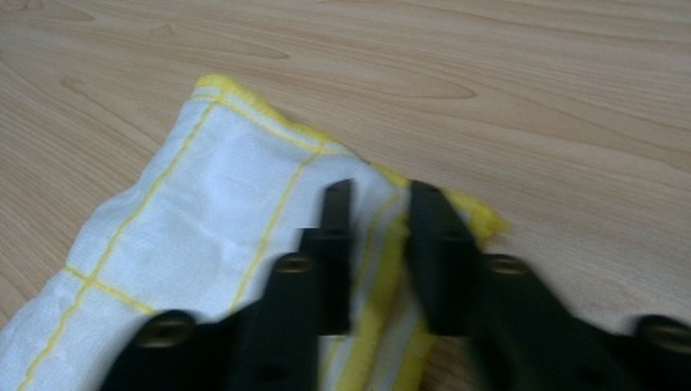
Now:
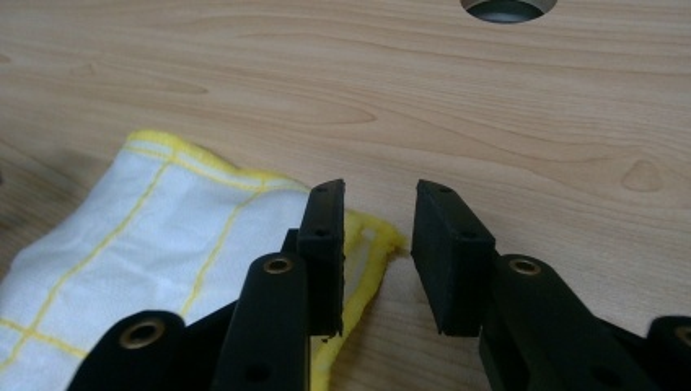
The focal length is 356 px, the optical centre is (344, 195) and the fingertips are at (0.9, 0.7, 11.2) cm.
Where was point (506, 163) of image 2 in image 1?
[633, 153]
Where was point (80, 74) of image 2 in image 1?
[159, 34]
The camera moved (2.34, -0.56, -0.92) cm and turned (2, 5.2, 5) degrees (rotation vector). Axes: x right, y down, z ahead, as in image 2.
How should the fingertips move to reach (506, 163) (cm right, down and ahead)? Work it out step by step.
Same point in image 1: (633, 153)
Lens distortion: small
With the camera's turn undone = (633, 153) rotated by (-2, -5.2, -5) degrees = (578, 146)
Parallax in x = 578 - 506 = 72 px
Pixels from centre = 578 - 344 = 234 px
Depth = (focal length × move right - pixels from centre × move ahead) / parallax = (356 × 2.34 - 234 × (-0.92)) / 72 = (833.04 - (-215.28)) / 72 = 1048.32 / 72 = 14.6 cm
Right of the camera = (x - centre x) × depth / focal length = (506 - 344) × 14.6 / 356 = 6.6 cm
Down from the camera = (y - centre y) × depth / focal length = (163 - 195) × 14.6 / 356 = -1.3 cm
Offset = (right, down, depth) - fingertips = (6.6, -1.3, 14.6) - (0.9, 0.7, 11.2) = (5.7, -2.0, 3.4) cm
Between the fingers? no
